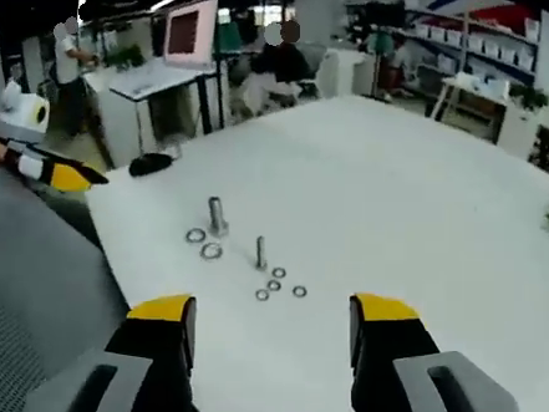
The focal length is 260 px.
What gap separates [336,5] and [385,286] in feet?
19.649

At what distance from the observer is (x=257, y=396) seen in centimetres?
22.6

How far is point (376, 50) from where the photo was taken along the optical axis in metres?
3.318

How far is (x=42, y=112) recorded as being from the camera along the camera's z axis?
23.6cm

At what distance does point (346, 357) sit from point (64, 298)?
1.079 ft

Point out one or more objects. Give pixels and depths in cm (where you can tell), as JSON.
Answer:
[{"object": "monitor", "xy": [191, 28], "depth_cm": 68.5}, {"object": "grey mesh chair", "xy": [9, 294]}]

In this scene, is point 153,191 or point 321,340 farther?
point 153,191

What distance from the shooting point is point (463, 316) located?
0.283 metres

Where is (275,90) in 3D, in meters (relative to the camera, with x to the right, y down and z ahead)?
(0.020, -1.069, 2.282)

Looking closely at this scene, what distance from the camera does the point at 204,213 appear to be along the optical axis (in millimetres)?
463

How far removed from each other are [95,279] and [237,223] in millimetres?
252

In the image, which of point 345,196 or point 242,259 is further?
point 345,196

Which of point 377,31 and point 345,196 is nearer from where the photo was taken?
point 345,196

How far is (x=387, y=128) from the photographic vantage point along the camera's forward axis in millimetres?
827

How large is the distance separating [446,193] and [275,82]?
2071mm

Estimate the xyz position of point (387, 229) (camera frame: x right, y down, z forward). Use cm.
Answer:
(19.9, 4.4, 43.4)

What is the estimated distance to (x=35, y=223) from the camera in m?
0.236

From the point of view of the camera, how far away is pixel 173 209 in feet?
1.539
